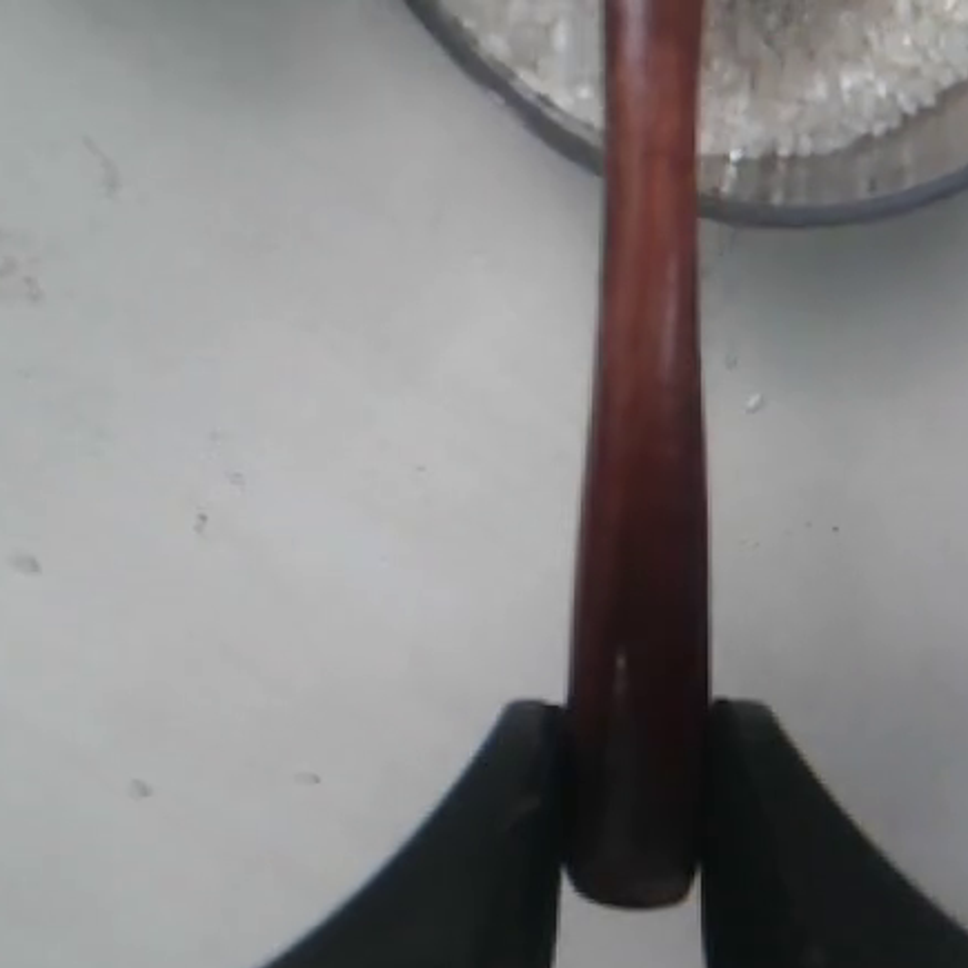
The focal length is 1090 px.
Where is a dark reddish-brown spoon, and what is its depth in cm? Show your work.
Location: (639, 606)
Endpoints: (588, 453), (704, 453)
Span in pixels = 704 - 588 = 116 px
True span: about 1.2 cm
Distance from the camera = focal length * true span / span in pixels = 1090 * 1.2 / 116 = 11.3 cm
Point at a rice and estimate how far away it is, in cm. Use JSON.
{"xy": [804, 76], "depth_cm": 16.3}
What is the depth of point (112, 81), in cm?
17.3
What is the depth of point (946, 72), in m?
0.169
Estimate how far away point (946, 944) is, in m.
0.074
